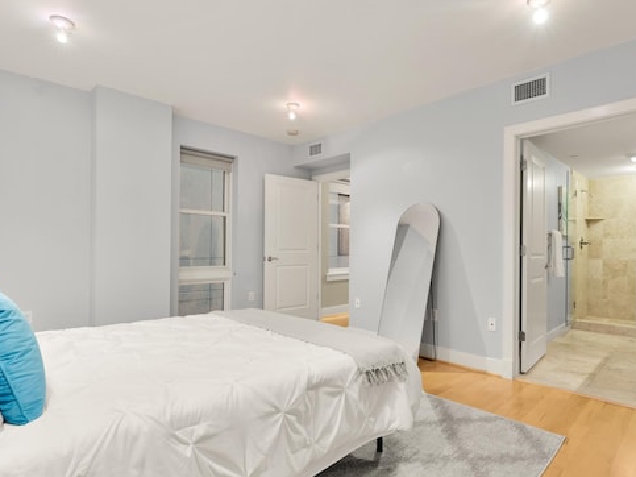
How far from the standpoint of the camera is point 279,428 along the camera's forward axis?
1.38 m

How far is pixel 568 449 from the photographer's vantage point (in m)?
1.94

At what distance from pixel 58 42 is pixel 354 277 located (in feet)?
10.9

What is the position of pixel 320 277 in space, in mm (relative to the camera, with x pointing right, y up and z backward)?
(56, -592, -5700)

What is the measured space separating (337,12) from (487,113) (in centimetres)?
166

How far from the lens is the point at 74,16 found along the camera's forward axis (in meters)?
2.59

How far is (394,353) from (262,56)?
7.91 feet

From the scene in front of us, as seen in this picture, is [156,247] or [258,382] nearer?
[258,382]

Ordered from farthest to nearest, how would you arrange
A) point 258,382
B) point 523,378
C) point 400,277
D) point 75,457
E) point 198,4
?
point 400,277 → point 523,378 → point 198,4 → point 258,382 → point 75,457

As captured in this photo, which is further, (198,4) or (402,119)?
(402,119)

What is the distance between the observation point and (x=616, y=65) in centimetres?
258

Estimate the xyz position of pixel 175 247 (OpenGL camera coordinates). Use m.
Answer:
(-1.58, -0.10, -4.41)

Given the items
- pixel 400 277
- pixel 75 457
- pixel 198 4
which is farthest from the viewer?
pixel 400 277

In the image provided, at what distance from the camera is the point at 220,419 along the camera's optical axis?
4.13 ft

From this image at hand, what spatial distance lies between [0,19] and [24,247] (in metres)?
1.73

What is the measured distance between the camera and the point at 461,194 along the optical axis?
3463 millimetres

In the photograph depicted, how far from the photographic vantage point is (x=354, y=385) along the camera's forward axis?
1644 mm

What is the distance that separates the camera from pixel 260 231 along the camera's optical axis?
16.7ft

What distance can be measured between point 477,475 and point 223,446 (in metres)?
1.28

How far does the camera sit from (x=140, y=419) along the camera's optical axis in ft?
3.77

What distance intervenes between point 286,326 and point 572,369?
9.34ft

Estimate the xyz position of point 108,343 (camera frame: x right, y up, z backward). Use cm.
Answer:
(-104, -53, -197)

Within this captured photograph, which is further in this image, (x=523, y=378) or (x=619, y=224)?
(x=619, y=224)
